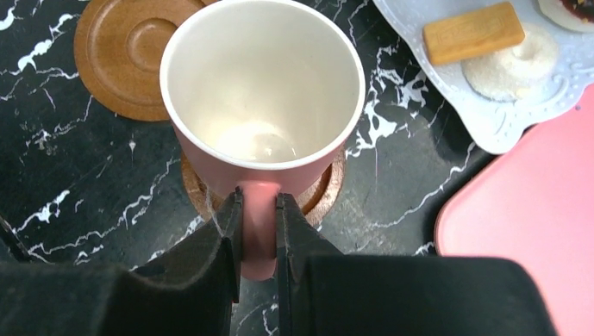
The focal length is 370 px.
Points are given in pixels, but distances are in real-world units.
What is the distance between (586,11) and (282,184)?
0.261m

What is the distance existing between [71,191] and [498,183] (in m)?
0.296

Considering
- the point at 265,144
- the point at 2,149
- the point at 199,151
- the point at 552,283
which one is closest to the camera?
the point at 199,151

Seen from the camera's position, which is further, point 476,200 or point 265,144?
point 476,200

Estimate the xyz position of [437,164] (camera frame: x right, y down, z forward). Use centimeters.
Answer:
(9.9, -0.3, 26.9)

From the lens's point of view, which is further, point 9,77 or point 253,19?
point 9,77

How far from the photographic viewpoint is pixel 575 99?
0.852 ft

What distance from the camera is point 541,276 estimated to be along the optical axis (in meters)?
0.265

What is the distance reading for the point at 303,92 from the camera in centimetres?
17.9

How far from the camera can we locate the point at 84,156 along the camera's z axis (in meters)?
0.249

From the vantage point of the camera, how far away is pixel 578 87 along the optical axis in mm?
263

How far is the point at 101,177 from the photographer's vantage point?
249 millimetres

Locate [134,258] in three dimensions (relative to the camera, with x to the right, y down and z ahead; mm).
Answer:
(-109, 60, 246)

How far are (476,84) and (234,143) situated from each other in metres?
0.181

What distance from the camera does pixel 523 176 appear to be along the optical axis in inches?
10.65

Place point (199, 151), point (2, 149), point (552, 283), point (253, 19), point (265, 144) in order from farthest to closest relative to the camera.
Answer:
1. point (552, 283)
2. point (2, 149)
3. point (265, 144)
4. point (253, 19)
5. point (199, 151)

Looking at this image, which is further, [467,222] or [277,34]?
[467,222]

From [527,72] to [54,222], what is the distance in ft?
1.076

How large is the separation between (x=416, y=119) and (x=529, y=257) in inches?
4.82

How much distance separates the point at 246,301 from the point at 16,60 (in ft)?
0.765

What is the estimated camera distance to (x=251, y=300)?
0.251 metres

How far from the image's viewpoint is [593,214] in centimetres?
27.2

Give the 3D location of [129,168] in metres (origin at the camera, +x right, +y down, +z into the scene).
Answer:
(-0.115, 0.000, 0.251)
